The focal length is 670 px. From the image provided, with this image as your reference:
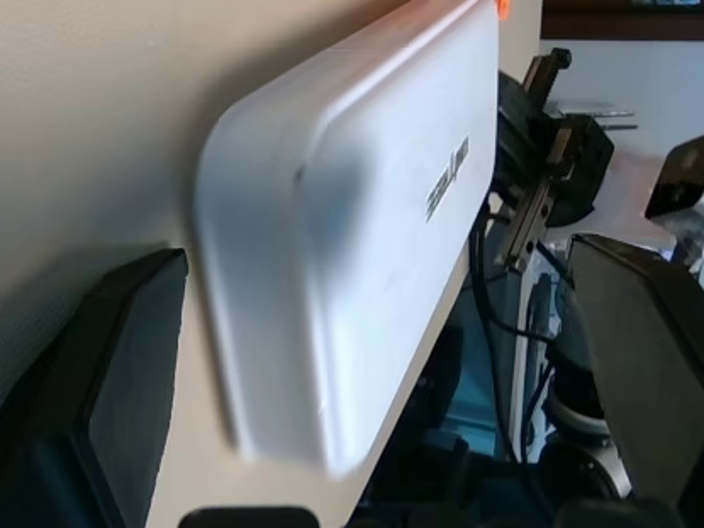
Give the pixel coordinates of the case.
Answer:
[345,221]

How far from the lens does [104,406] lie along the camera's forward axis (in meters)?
0.083

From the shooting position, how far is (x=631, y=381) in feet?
0.330

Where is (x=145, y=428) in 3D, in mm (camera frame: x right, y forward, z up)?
(-31, 98, -24)

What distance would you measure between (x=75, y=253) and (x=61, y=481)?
0.043 m

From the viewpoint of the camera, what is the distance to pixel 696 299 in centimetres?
9.6

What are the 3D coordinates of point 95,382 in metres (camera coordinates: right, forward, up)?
(-0.032, 0.083, -0.015)

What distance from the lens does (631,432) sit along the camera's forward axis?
0.328 feet

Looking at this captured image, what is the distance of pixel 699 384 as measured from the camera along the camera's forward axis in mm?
83

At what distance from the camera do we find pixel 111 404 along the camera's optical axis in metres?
0.085

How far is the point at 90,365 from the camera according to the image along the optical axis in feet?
0.281

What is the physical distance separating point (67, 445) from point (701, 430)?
0.245ft

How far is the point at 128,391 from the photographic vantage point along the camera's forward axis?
92mm
